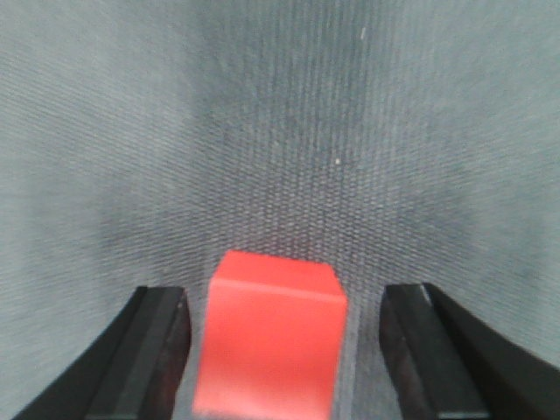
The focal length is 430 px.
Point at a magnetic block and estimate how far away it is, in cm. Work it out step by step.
Pixel: (276, 310)
Endpoints: (205, 330), (339, 349)
Size in the image = √((339 − 205)² + (349 − 330)²) = 135 px
Real size ≈ 3.1 cm
Depth = focal length × real size ÷ size in the image = 430 × 3.1 ÷ 135 = 9.9 cm
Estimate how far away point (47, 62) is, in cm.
12.7
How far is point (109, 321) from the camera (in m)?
0.14
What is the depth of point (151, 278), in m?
0.13
